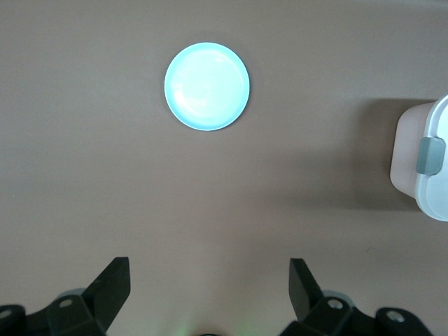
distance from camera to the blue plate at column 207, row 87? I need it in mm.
About 598mm.

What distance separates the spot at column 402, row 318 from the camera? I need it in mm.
Roughly 93mm.

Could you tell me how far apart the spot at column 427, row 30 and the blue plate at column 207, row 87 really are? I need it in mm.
Roughly 485mm.

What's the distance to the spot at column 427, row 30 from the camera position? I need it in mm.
574mm.

